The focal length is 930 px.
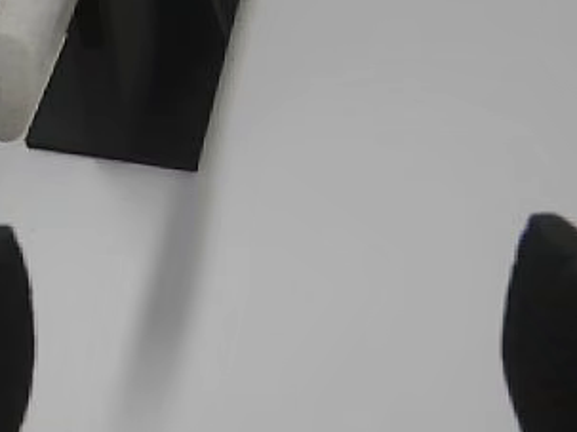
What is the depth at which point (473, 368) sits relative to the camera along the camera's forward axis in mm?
374

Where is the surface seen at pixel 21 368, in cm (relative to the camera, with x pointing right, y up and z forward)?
(-3.2, -1.8, 11.6)

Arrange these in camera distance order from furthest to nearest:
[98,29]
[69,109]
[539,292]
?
[69,109] > [98,29] > [539,292]

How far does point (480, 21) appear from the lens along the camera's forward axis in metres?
0.470

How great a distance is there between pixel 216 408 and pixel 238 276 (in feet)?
0.179

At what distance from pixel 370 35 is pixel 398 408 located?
7.44 inches

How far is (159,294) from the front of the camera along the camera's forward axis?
0.383 metres

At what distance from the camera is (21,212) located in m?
0.398

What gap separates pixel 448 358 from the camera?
0.375 meters

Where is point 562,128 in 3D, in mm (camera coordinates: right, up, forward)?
(128, 41, 436)

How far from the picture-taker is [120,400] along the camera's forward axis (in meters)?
0.360

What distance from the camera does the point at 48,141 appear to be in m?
0.411

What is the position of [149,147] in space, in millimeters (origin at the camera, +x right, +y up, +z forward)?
(-62, 30, 413)

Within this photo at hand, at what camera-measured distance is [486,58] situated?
0.457 meters

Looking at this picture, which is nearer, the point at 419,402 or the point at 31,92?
the point at 31,92

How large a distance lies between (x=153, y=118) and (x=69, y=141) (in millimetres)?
38

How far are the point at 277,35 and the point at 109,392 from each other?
0.193m

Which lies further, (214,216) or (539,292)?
(214,216)

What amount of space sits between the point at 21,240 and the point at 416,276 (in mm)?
164

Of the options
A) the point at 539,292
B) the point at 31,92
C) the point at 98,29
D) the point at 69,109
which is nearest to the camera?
the point at 539,292

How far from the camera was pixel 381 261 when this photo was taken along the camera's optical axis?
396 millimetres

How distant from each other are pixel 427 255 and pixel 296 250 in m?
0.055

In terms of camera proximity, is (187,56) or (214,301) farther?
(187,56)
